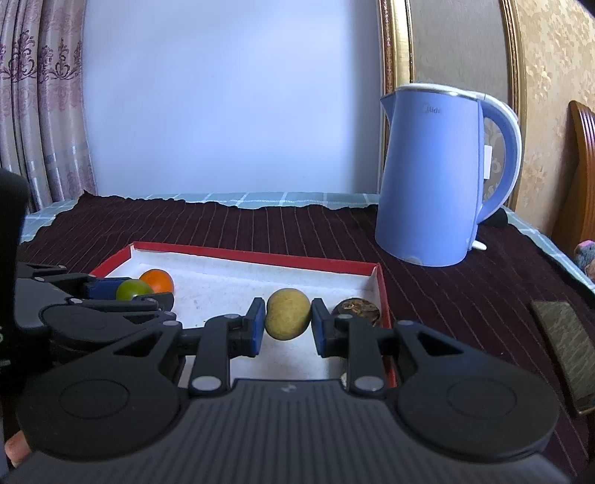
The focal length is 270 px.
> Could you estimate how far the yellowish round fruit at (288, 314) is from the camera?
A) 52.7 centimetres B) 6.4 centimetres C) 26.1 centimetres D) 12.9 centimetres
D
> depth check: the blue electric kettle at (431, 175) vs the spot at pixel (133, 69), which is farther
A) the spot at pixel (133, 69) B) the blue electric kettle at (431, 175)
A
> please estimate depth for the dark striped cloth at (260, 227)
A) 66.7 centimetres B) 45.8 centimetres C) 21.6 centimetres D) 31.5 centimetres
B
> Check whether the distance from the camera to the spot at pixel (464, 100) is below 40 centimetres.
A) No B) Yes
B
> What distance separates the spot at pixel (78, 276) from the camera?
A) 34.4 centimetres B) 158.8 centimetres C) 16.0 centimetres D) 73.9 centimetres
C
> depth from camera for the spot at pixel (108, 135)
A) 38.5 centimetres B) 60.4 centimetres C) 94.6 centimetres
C
